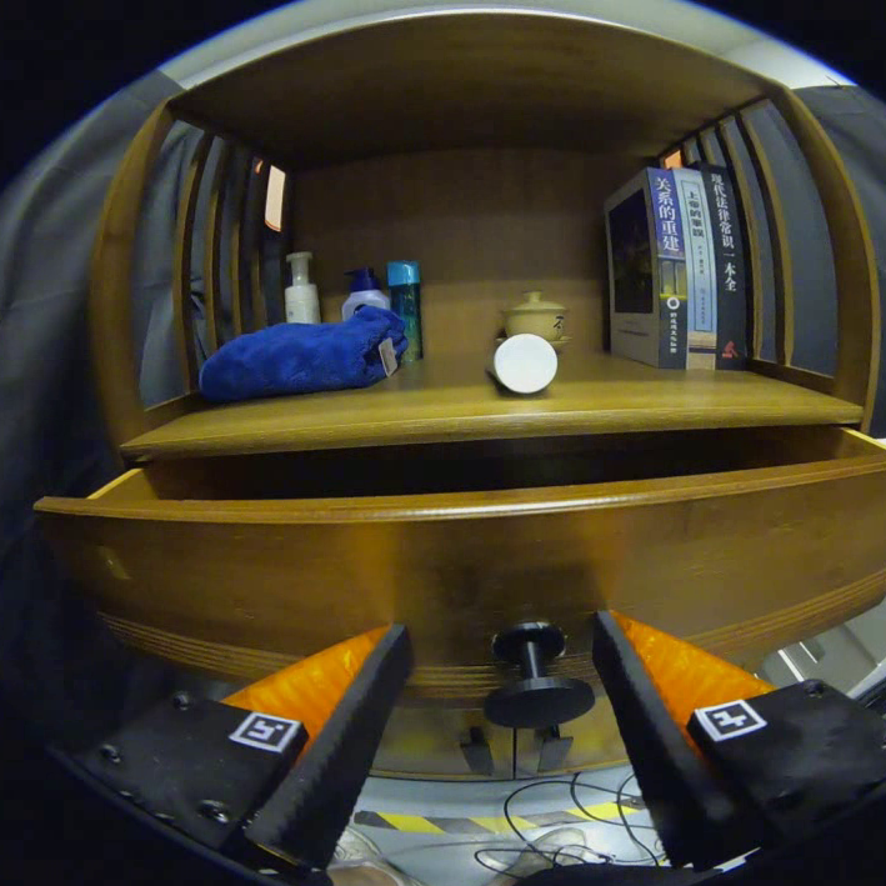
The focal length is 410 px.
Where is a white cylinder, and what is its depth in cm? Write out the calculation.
Position in the image: (525, 354)
Endpoints: (491, 363), (556, 363)
Size in the image = 556 − 491 = 65 px
Actual size ≈ 4.0 cm
Depth = focal length × actual size ÷ size in the image = 410 × 4.0 ÷ 65 = 25.2 cm
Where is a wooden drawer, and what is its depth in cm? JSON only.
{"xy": [730, 535], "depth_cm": 13.4}
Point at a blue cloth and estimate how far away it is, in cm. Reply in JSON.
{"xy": [291, 358], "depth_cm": 30.1}
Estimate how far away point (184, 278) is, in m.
0.25
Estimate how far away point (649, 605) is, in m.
0.14
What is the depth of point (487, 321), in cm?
54.2
